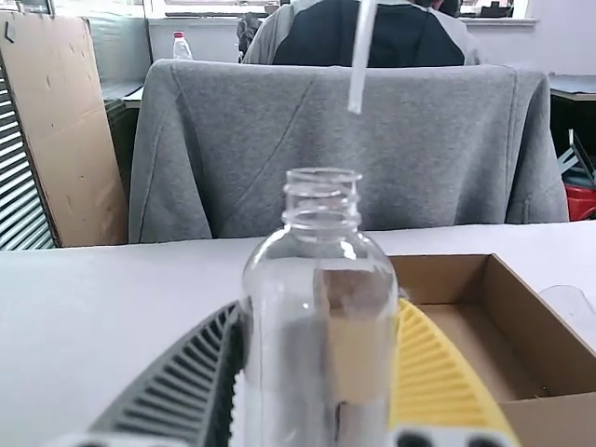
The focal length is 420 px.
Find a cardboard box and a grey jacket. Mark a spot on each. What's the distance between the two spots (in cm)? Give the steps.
Cardboard box: at (507, 302), depth: about 33.4 cm
Grey jacket: at (326, 150), depth: about 49.3 cm
Difference in the image plane: about 20.0 cm
Depth difference = 49.3 - 33.4 = 15.9 cm
Straight-line distance = sqrt(difference in the image plane^2 + depth difference^2) = sqrt(20.0^2 + 15.9^2) = 25.6 cm
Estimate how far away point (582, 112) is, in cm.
154.9
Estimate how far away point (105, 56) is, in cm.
149.3
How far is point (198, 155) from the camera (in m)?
0.507
